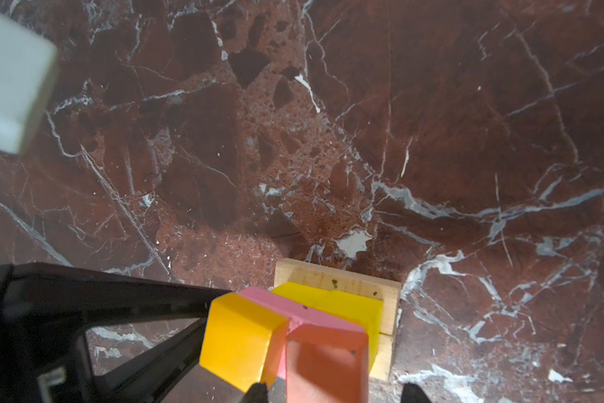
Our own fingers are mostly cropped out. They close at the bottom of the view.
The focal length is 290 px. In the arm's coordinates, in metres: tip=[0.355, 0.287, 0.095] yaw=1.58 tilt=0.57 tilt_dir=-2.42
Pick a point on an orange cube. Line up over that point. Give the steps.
Orange cube: at (328, 359)
Where the gripper would land: (336, 384)
Gap right in the picture ≈ -0.003 m
Gap up in the picture ≈ 0.008 m
Picture right, in the arm's axes = (cos(yaw), sin(yaw)) = (cos(1.58), sin(1.58)) = (-0.009, 1.000)
Picture up, in the arm's axes = (-sin(yaw), cos(yaw)) = (-1.000, -0.009)
Move = gap right × picture right + gap up × picture up = -0.003 × (-0.009, 1.000) + 0.008 × (-1.000, -0.009) = (-0.008, -0.003) m
New position = tip + move = (0.355, 0.287) + (-0.008, -0.003) = (0.347, 0.284) m
Distance to move = √((-0.008)² + (-0.003)²) = 0.009 m
Already lined up (within 0.02 m)? 0.009 < 0.02, so yes
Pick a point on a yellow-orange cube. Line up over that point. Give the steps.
Yellow-orange cube: at (245, 330)
Where the gripper would land: (336, 384)
Gap right in the picture ≈ -0.038 m
Gap up in the picture ≈ 0.013 m
Picture right, in the arm's axes = (cos(yaw), sin(yaw)) = (cos(1.58), sin(1.58)) = (-0.009, 1.000)
Picture up, in the arm's axes = (-sin(yaw), cos(yaw)) = (-1.000, -0.009)
Move = gap right × picture right + gap up × picture up = -0.038 × (-0.009, 1.000) + 0.013 × (-1.000, -0.009) = (-0.013, -0.038) m
New position = tip + move = (0.355, 0.287) + (-0.013, -0.038) = (0.342, 0.249) m
Distance to move = √((-0.013)² + (-0.038)²) = 0.040 m
Already lined up (within 0.02 m)? 0.040 ≥ 0.02, so no
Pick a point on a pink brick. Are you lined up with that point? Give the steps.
Pink brick: at (294, 311)
Where the gripper would land: (336, 384)
Gap right in the picture ≈ -0.027 m
Gap up in the picture ≈ 0.017 m
Picture right, in the arm's axes = (cos(yaw), sin(yaw)) = (cos(1.58), sin(1.58)) = (-0.009, 1.000)
Picture up, in the arm's axes = (-sin(yaw), cos(yaw)) = (-1.000, -0.009)
Move = gap right × picture right + gap up × picture up = -0.027 × (-0.009, 1.000) + 0.017 × (-1.000, -0.009) = (-0.017, -0.027) m
New position = tip + move = (0.355, 0.287) + (-0.017, -0.027) = (0.338, 0.260) m
Distance to move = √((-0.017)² + (-0.027)²) = 0.032 m
Lined up (within 0.02 m)? 0.032 ≥ 0.02, so no
